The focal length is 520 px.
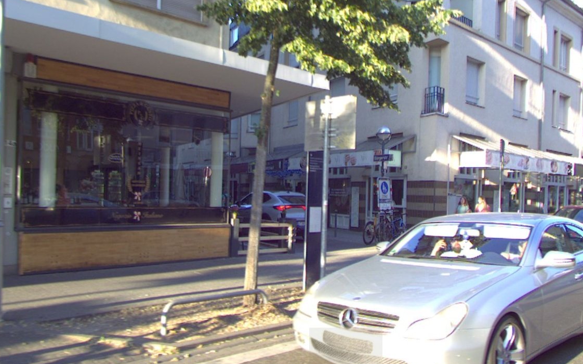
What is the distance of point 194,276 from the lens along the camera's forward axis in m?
9.01

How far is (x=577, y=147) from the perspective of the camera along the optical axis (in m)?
27.3

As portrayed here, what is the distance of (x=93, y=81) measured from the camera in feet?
30.6

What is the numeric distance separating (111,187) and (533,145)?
1771 centimetres

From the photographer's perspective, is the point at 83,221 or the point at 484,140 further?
the point at 484,140

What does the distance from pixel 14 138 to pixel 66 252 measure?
2.09 m

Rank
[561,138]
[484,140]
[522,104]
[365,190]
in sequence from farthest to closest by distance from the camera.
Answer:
[561,138] > [522,104] > [365,190] > [484,140]

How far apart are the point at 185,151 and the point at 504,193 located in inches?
504

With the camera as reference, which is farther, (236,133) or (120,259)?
(236,133)

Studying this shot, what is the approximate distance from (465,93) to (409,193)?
399 cm

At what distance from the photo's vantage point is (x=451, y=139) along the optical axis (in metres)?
18.6

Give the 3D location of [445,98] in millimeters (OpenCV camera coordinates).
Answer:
(5286, -2775, 18651)

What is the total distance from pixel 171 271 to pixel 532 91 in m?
19.5

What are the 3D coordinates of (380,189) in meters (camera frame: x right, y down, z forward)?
(2.65, 0.23, 16.03)

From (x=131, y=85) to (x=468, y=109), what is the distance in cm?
1349

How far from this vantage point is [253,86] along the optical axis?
11.3 meters

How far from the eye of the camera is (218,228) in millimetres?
11243

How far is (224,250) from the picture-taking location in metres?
11.3

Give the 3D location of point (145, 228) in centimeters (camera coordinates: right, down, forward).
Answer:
(-291, 89, 998)

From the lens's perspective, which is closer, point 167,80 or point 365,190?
point 167,80

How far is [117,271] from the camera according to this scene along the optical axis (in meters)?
9.00

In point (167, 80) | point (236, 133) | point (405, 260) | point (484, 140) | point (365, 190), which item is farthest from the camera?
point (236, 133)

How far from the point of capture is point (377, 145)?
18.7 m
